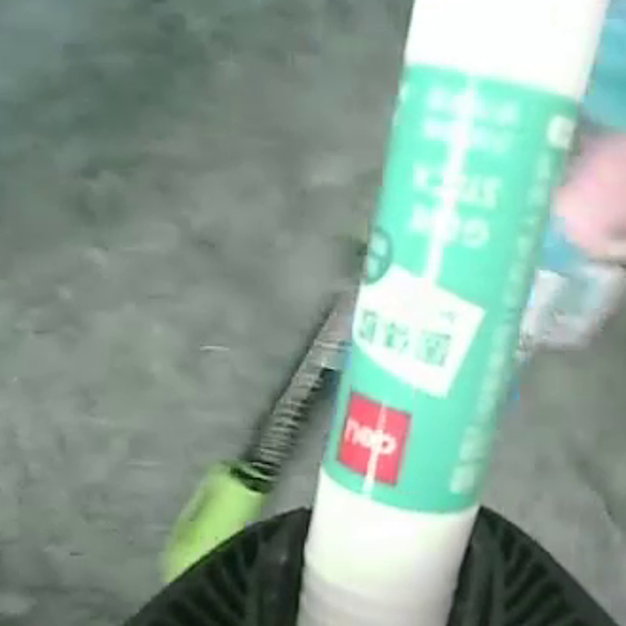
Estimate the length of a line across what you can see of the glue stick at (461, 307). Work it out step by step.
True span ≈ 2.1 cm
Edge pixels: (360, 287), (522, 320)
Span in pixels = sqrt((522 - 360)^2 + (320 - 287)^2) = 165 px
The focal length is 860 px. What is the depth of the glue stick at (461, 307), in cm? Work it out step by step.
Distance from the camera = focal length * true span / span in pixels = 860 * 2.1 / 165 = 10.9 cm
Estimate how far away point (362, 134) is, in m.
0.218
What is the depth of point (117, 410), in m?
0.235
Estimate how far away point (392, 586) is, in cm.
11.7
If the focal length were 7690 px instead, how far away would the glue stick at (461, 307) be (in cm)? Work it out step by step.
Distance from the camera = focal length * true span / span in pixels = 7690 * 2.1 / 165 = 97.9 cm
